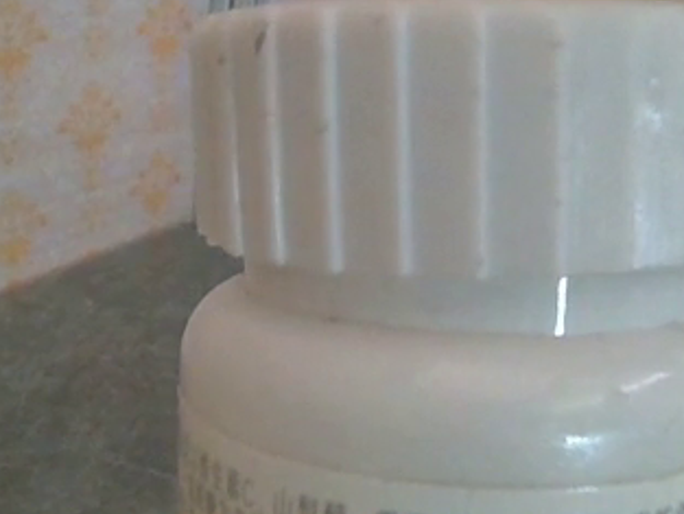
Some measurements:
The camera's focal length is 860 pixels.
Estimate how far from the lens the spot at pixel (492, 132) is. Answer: Roughly 4.9 centimetres
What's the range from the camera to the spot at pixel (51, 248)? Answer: Roughly 62.1 centimetres
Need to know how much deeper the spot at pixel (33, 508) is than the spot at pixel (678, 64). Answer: Roughly 34.7 centimetres
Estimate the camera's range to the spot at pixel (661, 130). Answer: Roughly 5.1 centimetres
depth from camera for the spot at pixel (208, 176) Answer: Roughly 6.2 centimetres
